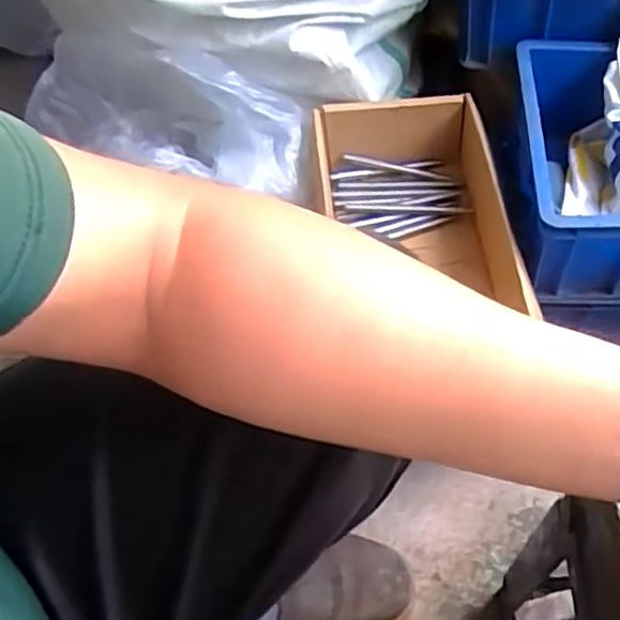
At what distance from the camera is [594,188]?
31.43 inches

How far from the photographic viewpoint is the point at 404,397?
1.016 ft

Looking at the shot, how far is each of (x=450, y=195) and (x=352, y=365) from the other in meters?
0.630

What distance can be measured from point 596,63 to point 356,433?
2.201 feet

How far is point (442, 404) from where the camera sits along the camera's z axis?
0.306m

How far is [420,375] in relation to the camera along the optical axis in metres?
0.306

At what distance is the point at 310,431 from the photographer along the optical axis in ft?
1.105

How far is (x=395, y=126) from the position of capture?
34.42 inches

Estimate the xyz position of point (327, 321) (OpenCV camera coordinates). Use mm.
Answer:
(9, 5, 310)

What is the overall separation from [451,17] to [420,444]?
77.0 cm

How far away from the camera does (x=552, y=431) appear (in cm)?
29.2

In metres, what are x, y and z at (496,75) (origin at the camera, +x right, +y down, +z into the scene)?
(0.238, -0.298, 0.848)

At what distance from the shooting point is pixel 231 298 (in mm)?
314

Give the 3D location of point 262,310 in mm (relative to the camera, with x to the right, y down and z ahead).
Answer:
(-18, 0, 312)

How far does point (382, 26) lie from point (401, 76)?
0.121 m

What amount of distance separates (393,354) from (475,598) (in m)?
0.546

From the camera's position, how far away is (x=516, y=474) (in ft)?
1.004

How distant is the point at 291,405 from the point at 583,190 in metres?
0.585
